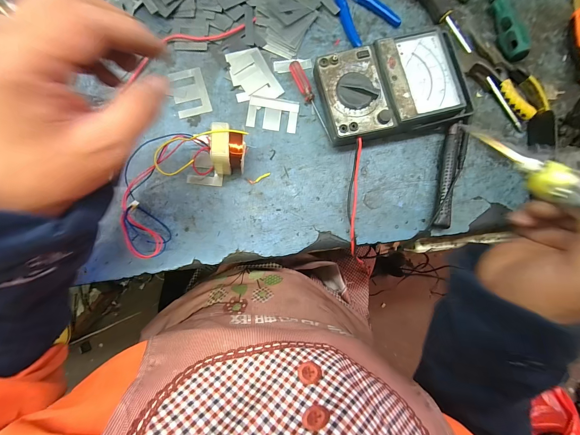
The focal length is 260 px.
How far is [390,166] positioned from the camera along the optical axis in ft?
1.149

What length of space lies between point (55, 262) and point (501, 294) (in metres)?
0.357

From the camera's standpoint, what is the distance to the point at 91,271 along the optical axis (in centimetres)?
30.4

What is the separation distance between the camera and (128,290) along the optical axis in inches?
41.81

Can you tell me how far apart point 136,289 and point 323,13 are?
1.149m

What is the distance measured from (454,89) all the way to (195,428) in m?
0.421

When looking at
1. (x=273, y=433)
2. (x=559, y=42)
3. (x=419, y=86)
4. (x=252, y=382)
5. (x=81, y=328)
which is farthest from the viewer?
(x=81, y=328)

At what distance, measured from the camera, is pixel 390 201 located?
34.2 centimetres

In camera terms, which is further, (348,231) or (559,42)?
(559,42)

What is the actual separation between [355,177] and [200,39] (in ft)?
0.938

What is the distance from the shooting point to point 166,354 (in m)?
0.221

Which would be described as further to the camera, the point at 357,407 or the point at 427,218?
the point at 427,218

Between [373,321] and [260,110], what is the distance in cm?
109.3

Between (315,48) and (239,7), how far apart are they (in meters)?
0.120

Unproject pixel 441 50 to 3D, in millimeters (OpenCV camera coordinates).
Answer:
(194, -214, 328)

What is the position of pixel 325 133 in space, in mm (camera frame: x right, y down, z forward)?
(48, -115, 349)

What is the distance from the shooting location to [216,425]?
16.1cm

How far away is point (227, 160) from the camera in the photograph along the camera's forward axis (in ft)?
0.919

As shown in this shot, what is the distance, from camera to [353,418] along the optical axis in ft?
0.518

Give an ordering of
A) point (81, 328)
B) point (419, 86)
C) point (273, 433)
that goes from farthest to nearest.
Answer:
1. point (81, 328)
2. point (419, 86)
3. point (273, 433)

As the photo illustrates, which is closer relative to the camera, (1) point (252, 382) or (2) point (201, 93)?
(1) point (252, 382)

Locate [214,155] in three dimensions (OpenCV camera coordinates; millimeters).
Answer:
(-80, -65, 271)

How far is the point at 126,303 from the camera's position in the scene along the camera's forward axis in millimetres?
1065
